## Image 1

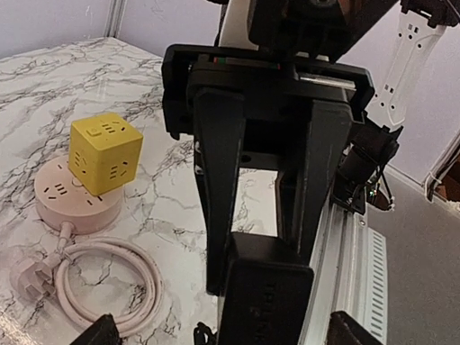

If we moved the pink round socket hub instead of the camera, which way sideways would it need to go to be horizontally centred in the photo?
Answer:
right
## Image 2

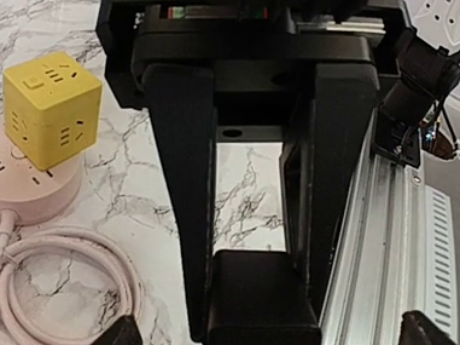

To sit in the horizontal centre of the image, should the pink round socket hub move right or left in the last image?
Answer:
right
